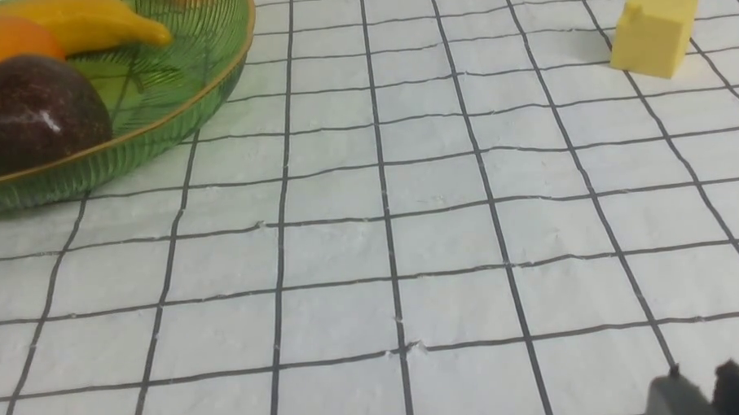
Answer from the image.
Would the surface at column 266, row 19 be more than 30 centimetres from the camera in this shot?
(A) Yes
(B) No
A
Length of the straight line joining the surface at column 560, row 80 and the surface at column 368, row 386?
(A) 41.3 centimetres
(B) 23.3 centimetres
B
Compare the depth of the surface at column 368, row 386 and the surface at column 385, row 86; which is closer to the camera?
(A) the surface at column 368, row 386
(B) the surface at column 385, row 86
A
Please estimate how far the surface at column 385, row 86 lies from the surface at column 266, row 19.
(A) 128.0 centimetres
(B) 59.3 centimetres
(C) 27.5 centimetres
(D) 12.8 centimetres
D
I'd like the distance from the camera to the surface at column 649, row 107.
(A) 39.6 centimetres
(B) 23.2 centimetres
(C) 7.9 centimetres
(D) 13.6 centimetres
A
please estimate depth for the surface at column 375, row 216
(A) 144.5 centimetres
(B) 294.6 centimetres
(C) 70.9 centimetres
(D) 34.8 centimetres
D
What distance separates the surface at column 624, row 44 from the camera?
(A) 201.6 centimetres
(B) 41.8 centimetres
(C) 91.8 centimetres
B
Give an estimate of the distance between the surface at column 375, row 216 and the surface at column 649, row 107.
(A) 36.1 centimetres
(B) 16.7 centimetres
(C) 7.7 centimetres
B
